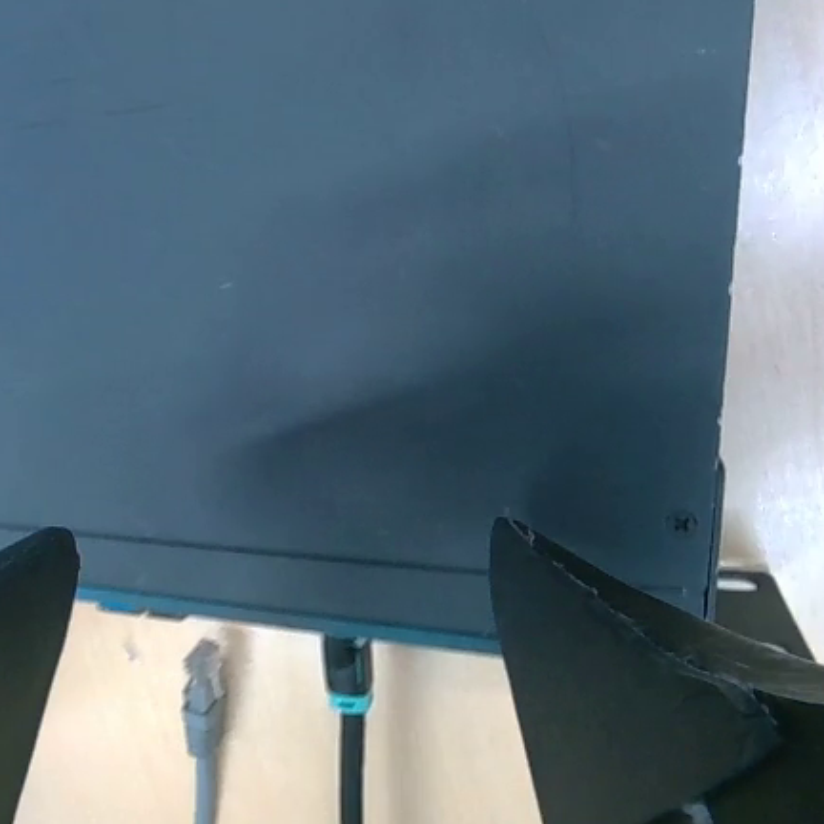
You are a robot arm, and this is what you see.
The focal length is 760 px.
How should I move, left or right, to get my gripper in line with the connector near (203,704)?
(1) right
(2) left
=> 2
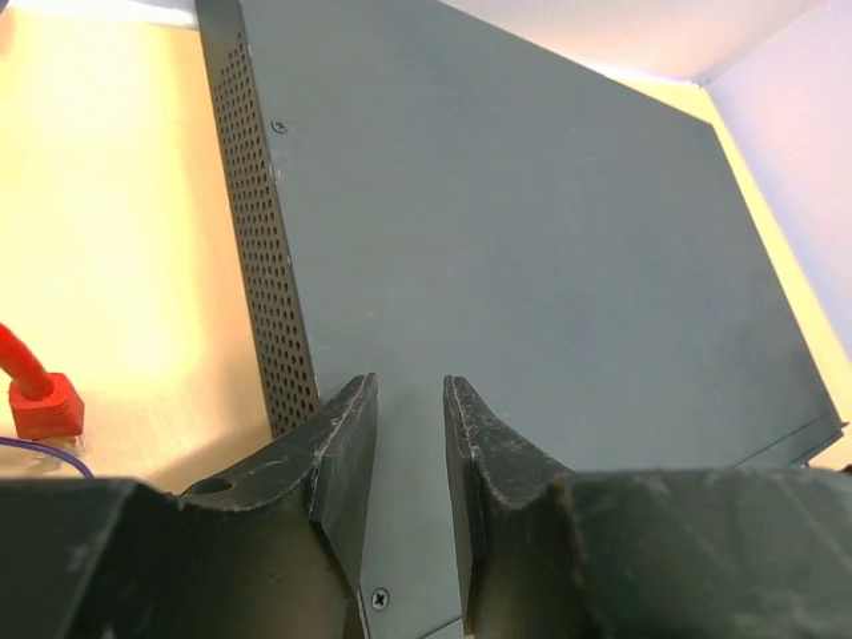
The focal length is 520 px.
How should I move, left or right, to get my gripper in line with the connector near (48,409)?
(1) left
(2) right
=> 1
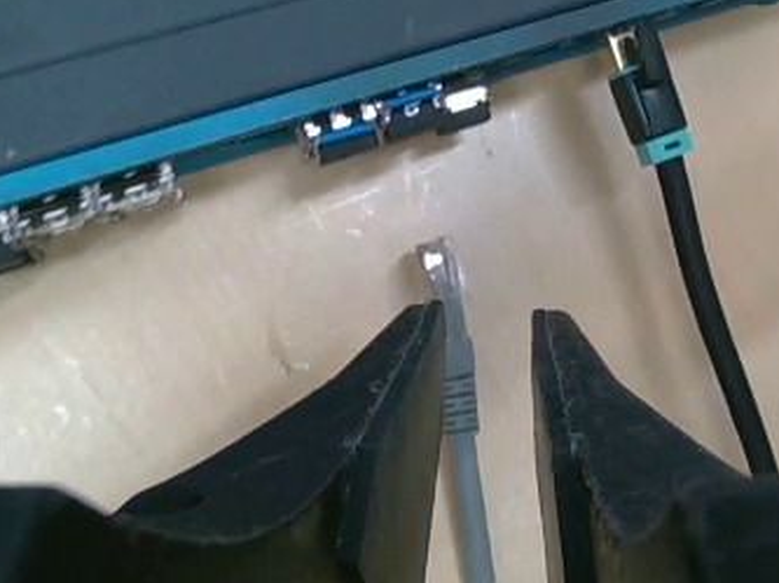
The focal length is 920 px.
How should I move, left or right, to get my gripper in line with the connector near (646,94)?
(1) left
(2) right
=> 2
